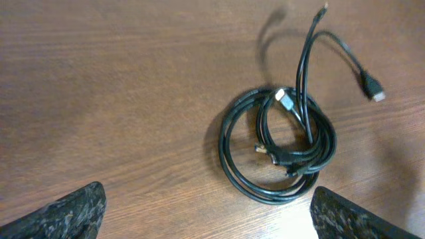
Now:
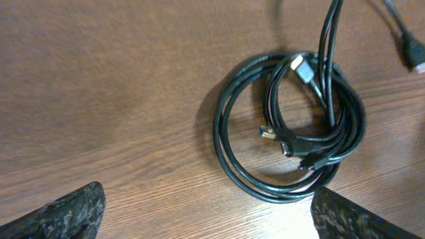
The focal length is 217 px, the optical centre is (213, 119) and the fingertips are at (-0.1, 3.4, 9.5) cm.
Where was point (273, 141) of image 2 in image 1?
[265, 156]
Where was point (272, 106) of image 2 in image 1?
[263, 128]
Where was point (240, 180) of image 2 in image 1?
[241, 187]
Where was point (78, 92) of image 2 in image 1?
[113, 119]
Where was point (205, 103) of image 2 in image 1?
[211, 127]
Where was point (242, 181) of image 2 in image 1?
[243, 187]
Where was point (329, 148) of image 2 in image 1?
[309, 160]
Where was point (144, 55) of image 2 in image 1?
[164, 91]
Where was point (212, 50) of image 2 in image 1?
[215, 86]
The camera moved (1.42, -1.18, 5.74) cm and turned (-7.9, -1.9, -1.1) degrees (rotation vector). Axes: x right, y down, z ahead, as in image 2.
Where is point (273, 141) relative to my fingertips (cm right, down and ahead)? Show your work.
Same point in image 1: (265, 156)
Lens distortion: small, but the shift is too small to rely on once the turn is undone
Depth by eye ≈ 21.7 cm
Right of the camera = (x - centre x) × depth / focal length = (273 - 213) × 21.7 / 217 = 6.0 cm
Down from the camera = (y - centre y) × depth / focal length = (141 - 119) × 21.7 / 217 = 2.2 cm
From the fingertips = (right, down, depth) - fingertips = (6.0, 2.2, 21.7) - (-0.1, 3.4, 9.5) = (6.1, -1.2, 12.2) cm
If I closed now, would that point be between the fingertips? no
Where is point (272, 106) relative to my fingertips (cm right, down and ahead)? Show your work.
Same point in image 1: (263, 128)
Lens distortion: small
Without the rotation = (263, 128) rotated by (7.9, 1.9, 1.1) degrees = (271, 99)
Shift in y = 99 - 106 = -7 px, too small to triangulate
Depth by eye ≈ 20.8 cm
Right of the camera = (x - centre x) × depth / focal length = (272 - 213) × 20.8 / 217 = 5.7 cm
Down from the camera = (y - centre y) × depth / focal length = (106 - 119) × 20.8 / 217 = -1.2 cm
From the fingertips = (right, down, depth) - fingertips = (5.7, -1.2, 20.8) - (-0.1, 3.4, 9.5) = (5.8, -4.6, 11.3) cm
If I closed now, would that point be between the fingertips? no
